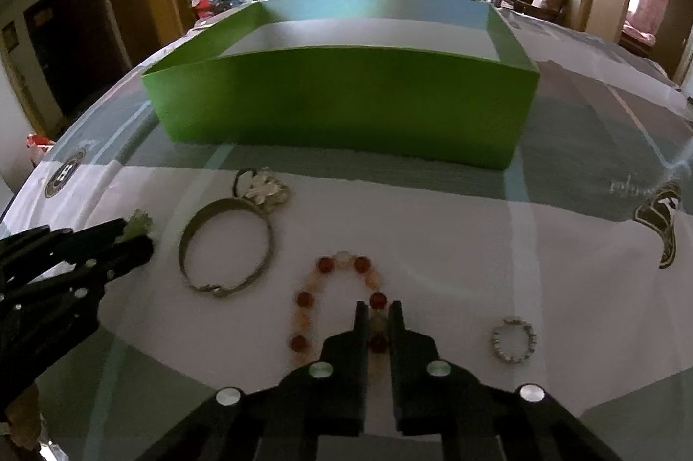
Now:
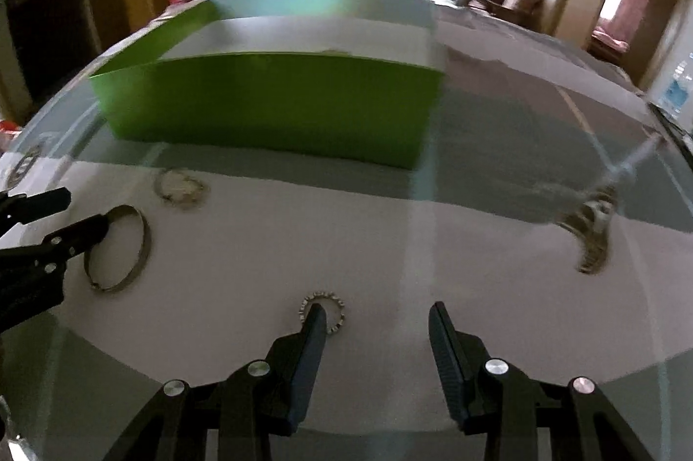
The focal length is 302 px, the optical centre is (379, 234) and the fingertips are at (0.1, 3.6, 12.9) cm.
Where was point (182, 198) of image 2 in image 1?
[264, 201]
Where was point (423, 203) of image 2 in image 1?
[520, 204]
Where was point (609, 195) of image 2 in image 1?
[675, 191]
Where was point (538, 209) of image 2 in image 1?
[616, 207]
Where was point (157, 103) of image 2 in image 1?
[219, 102]
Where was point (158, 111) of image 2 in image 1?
[221, 110]
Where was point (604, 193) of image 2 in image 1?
[671, 190]
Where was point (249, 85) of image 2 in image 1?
[324, 82]
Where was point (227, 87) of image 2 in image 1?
[298, 84]
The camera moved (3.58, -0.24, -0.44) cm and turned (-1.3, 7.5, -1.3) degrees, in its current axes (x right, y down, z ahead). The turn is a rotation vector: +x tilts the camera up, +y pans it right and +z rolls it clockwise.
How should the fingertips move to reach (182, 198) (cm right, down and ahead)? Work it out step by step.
In image 1: (264, 201)
Lens distortion: too large to triangulate
Estimated depth ≈ 15.7 cm
Right of the camera ≈ -12.2 cm
Down from the camera ≈ -2.2 cm
Offset = (right, down, depth) − fingertips = (-12.2, -2.2, 15.7) − (0.1, 3.6, 12.9) = (-12.3, -5.8, 2.8) cm
Between the fingers? no
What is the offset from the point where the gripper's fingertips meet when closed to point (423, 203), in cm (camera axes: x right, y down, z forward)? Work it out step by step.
In image 1: (520, 204)
Lens distortion: too large to triangulate
Estimated depth ≈ 18.2 cm
Right of the camera = (x − centre x) × depth ÷ focal length = (423 − 379) × 18.2 ÷ 302 = 2.7 cm
Down from the camera = (y − centre y) × depth ÷ focal length = (203 − 234) × 18.2 ÷ 302 = -1.9 cm
Offset = (right, down, depth) − fingertips = (2.7, -1.9, 18.2) − (0.1, 3.6, 12.9) = (2.6, -5.5, 5.3) cm
Between the fingers? no
